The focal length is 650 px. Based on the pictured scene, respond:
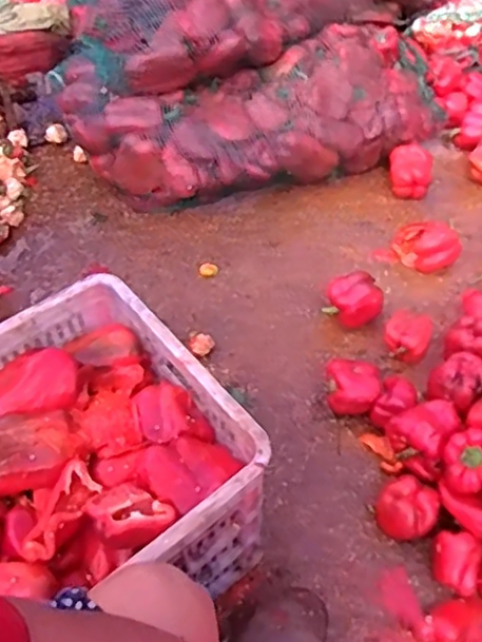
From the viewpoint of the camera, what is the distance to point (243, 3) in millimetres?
1334

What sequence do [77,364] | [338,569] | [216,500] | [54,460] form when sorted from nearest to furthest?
[216,500]
[54,460]
[77,364]
[338,569]

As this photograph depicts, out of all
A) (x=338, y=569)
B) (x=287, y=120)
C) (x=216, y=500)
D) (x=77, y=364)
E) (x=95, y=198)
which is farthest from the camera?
(x=95, y=198)

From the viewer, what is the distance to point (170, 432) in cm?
78.1

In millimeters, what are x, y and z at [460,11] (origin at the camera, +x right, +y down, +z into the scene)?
(541, -766, 1614)

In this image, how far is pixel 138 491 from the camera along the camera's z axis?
0.721 m

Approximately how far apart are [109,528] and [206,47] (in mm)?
983

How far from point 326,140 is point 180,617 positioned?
1027 mm

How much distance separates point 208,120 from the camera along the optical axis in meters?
1.317

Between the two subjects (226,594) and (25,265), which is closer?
(226,594)

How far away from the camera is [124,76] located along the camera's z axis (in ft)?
4.173

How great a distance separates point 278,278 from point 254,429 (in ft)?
1.970

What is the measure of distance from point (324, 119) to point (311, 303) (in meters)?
0.376

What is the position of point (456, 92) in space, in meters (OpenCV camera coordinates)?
(0.506, -0.541, 1.551)

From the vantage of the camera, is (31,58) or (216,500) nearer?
(216,500)

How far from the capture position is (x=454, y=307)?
48.74 inches

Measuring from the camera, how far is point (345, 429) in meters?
1.070

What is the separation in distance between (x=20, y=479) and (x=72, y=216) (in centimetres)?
78.5

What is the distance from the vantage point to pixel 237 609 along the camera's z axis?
0.897m

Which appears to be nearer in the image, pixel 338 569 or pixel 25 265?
pixel 338 569

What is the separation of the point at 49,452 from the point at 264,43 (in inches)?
39.44

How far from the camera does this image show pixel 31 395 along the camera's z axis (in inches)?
31.66

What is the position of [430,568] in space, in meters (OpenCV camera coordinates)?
(0.259, 0.339, 0.937)
